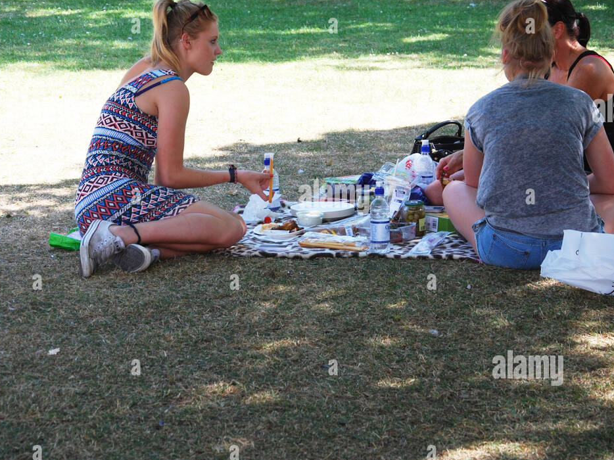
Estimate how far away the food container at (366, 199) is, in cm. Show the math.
Edges: (365, 184), (364, 214)
True span ≈ 21.6 cm
Apparent span = √((365 − 364)² + (214 − 184)²) = 30 px
Focal length ≈ 800 px
Distance from the camera = focal length × true span / apparent span = 800 × 21.6 / 30 = 576.0 cm
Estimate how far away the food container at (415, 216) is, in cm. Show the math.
Edges: (415, 199), (416, 236)
True span ≈ 25.0 cm
Apparent span = √((416 − 415)² + (236 − 199)²) = 37 px
Distance from the camera = focal length × true span / apparent span = 800 × 25.0 / 37 = 540.5 cm
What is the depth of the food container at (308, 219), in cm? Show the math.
Edges: (297, 219), (322, 218)
True span ≈ 17.6 cm
Apparent span = √((322 − 297)² + (219 − 218)²) = 25 px
Distance from the camera = focal length × true span / apparent span = 800 × 17.6 / 25 = 563.2 cm
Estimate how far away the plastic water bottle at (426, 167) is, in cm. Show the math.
Edges: (425, 139), (425, 189)
True span ≈ 36.7 cm
Apparent span = 189 − 139 = 50 px
Distance from the camera = focal length × true span / apparent span = 800 × 36.7 / 50 = 587.2 cm
